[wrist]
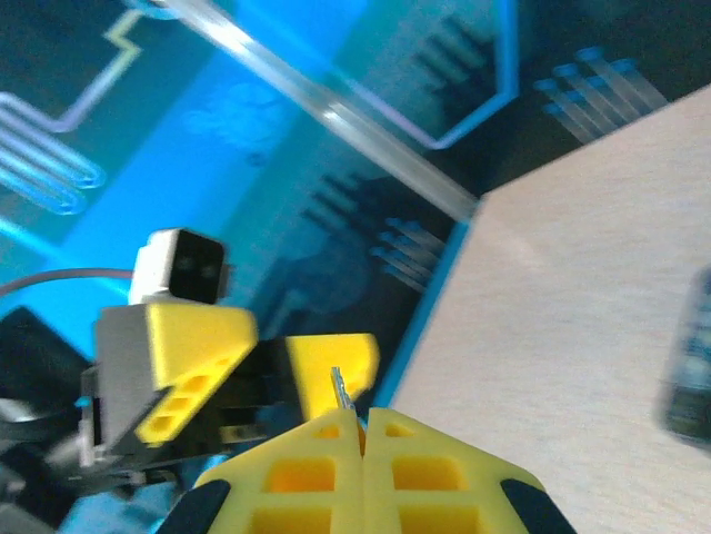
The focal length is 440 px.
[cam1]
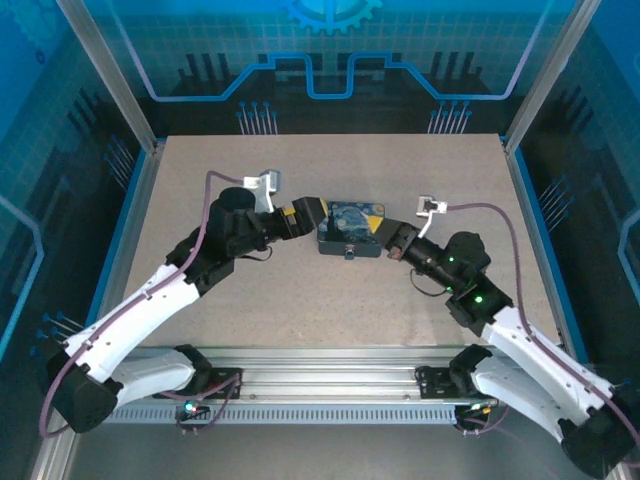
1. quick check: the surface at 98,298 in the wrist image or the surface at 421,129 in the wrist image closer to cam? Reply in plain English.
Between the surface at 98,298 in the wrist image and the surface at 421,129 in the wrist image, the lens is nearest to the surface at 98,298 in the wrist image.
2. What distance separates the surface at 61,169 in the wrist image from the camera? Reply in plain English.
From the lens, the surface at 61,169 in the wrist image is about 28 in away.
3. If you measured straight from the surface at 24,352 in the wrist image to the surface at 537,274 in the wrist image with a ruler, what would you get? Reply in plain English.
A straight line from the surface at 24,352 in the wrist image to the surface at 537,274 in the wrist image would be 23 in long.
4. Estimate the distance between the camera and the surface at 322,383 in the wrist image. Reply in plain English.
The depth of the surface at 322,383 in the wrist image is 10 in.
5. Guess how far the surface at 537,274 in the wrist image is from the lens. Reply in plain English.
Seen from the camera, the surface at 537,274 in the wrist image lies at a depth of 24 in.
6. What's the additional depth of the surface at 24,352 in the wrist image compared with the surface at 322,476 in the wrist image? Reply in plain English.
The camera's distance to the surface at 24,352 in the wrist image is greater than its distance to the surface at 322,476 in the wrist image by 6 in.
